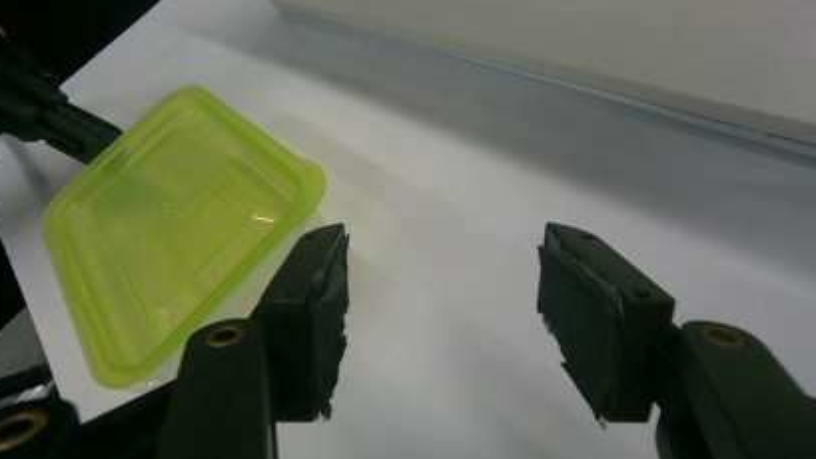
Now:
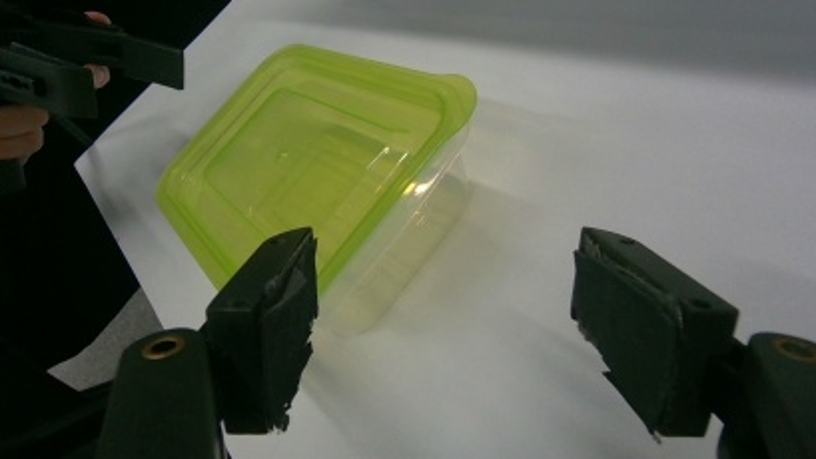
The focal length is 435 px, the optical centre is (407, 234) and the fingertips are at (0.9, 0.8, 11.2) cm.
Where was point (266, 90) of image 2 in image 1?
[163, 128]
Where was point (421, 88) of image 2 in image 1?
[286, 167]
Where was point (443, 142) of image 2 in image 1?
[298, 219]
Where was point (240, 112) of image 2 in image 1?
[135, 150]
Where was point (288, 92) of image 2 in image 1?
[182, 135]
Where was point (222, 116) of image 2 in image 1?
[116, 151]
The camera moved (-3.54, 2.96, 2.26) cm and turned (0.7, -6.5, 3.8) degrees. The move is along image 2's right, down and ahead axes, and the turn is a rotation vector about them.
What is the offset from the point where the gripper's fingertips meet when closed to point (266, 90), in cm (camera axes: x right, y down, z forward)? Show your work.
Same point in image 1: (163, 128)
Lens distortion: small
Without the rotation = (163, 128) rotated by (-0.7, 6.5, -3.8) degrees = (219, 153)
Shift in y = 153 - 90 = 63 px
Pixels from centre = 153 - 234 = -81 px
Depth = (focal length * move down - pixels from centre * move ahead) / shift = (435 * 2.96 - (-81) * 2.26) / 63 = (1287.6 - (-183.06)) / 63 = 1470.66 / 63 = 23.3 cm
Right of the camera = (x - centre x) * depth / focal length = (266 - 407) * 23.3 / 435 = -7.6 cm
Down from the camera = (y - centre y) * depth / focal length = (90 - 234) * 23.3 / 435 = -7.7 cm
Offset = (right, down, depth) - fingertips = (-7.6, -7.7, 23.3) - (0.9, 0.8, 11.2) = (-8.5, -8.5, 12.1) cm
Between the fingers? no
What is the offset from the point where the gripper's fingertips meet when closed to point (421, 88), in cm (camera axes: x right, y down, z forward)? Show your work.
Same point in image 1: (286, 167)
Lens distortion: small
Without the rotation = (286, 167) rotated by (-0.7, 6.5, -3.8) degrees = (334, 180)
Shift in y = 180 - 88 = 92 px
Pixels from centre = 180 - 234 = -54 px
Depth = (focal length * move down - pixels from centre * move ahead) / shift = (435 * 2.96 - (-54) * 2.26) / 92 = (1287.6 - (-122.04)) / 92 = 1409.64 / 92 = 15.3 cm
Right of the camera = (x - centre x) * depth / focal length = (421 - 407) * 15.3 / 435 = 0.5 cm
Down from the camera = (y - centre y) * depth / focal length = (88 - 234) * 15.3 / 435 = -5.1 cm
Offset = (right, down, depth) - fingertips = (0.5, -5.1, 15.3) - (0.9, 0.8, 11.2) = (-0.4, -5.9, 4.1) cm
Between the fingers? no
